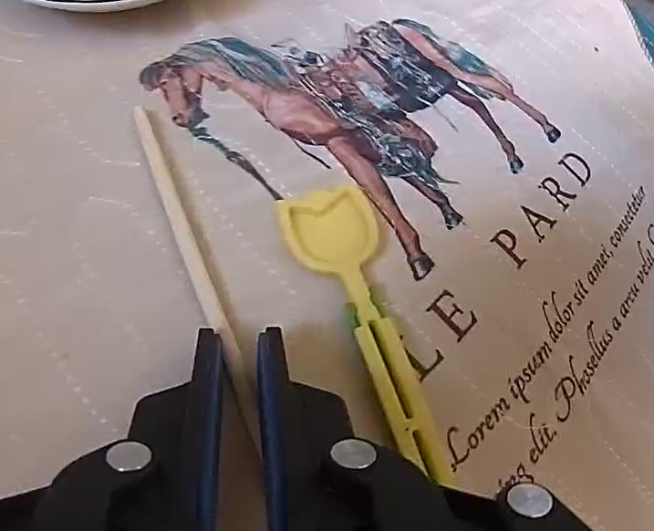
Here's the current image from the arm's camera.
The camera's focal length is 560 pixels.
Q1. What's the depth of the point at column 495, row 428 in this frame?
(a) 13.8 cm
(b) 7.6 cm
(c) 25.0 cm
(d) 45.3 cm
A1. a

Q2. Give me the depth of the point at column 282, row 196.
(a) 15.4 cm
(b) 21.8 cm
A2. a

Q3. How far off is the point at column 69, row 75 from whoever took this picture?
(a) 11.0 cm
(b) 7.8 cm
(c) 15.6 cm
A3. c

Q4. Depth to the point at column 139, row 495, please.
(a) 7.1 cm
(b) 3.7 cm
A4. a

